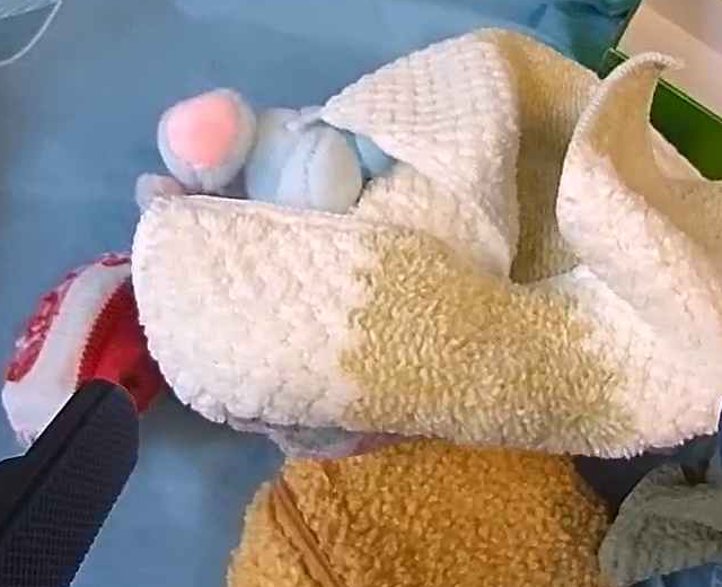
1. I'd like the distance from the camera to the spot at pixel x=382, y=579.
17.9 centimetres.
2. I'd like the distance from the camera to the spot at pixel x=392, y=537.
18.6 centimetres.
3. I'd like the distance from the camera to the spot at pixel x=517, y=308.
15.6 centimetres.
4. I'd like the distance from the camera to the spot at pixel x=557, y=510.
20.3 centimetres.
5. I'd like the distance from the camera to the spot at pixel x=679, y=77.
38.2 centimetres.
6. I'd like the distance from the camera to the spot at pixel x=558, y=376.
14.0 centimetres.
